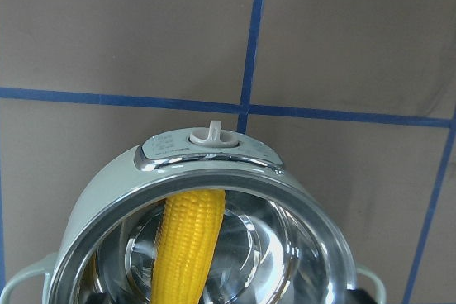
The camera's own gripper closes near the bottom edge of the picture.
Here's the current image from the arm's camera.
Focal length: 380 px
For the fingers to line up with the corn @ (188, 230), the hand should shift 17 millimeters to the left.
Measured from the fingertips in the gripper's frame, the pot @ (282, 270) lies 76 millimeters to the right, 73 millimeters down and 214 millimeters forward.
